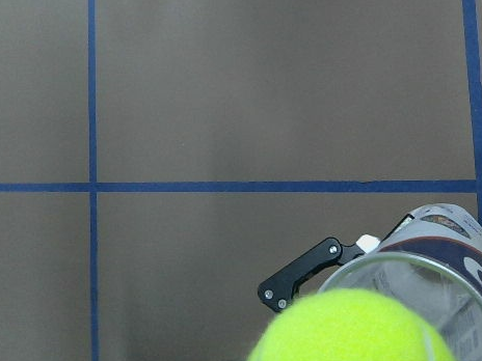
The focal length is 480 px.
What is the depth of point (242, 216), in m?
0.452
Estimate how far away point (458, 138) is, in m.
0.382
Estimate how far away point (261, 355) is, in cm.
12.3
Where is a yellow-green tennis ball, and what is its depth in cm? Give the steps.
Pixel: (337, 330)
Opposite edges: (265, 330), (435, 330)
Apparent size = 435 − 265 = 170 px
Actual size ≈ 4.6 cm
Depth = focal length × actual size / apparent size = 480 × 4.6 / 170 = 13.0 cm
